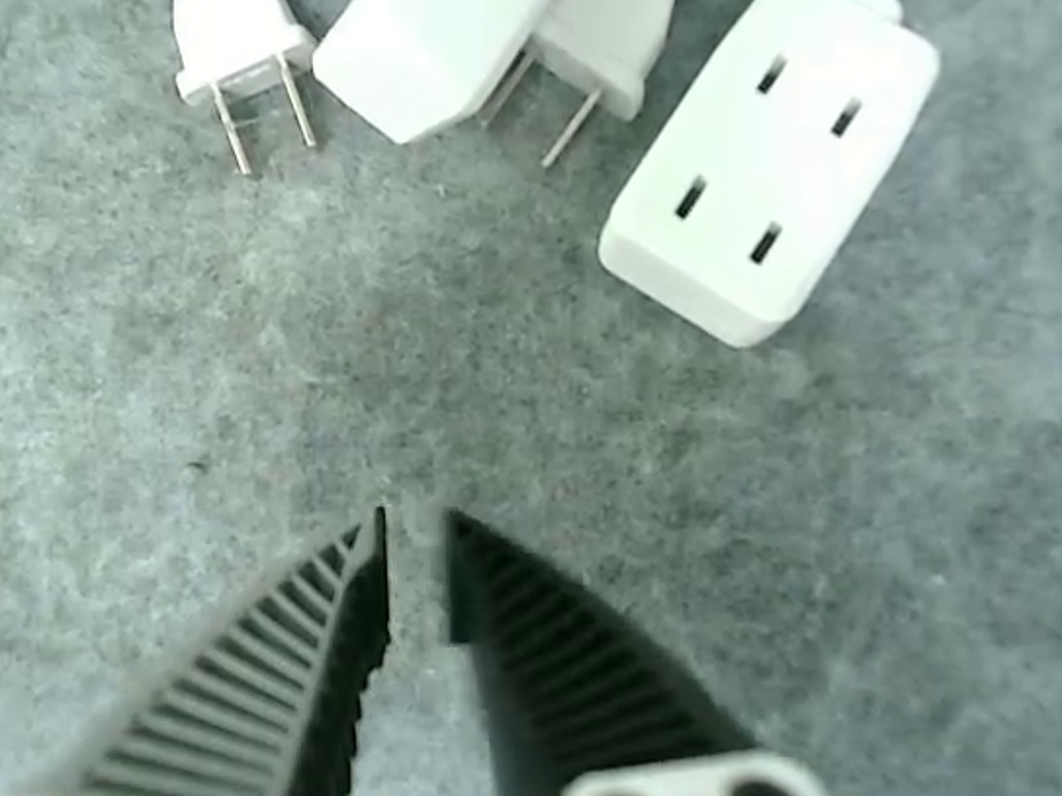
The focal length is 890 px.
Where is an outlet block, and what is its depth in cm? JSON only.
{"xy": [767, 161], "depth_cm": 10.2}
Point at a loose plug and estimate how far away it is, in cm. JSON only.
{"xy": [229, 16], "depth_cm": 11.8}
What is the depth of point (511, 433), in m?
0.125
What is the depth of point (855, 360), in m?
0.119
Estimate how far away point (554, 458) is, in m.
0.124
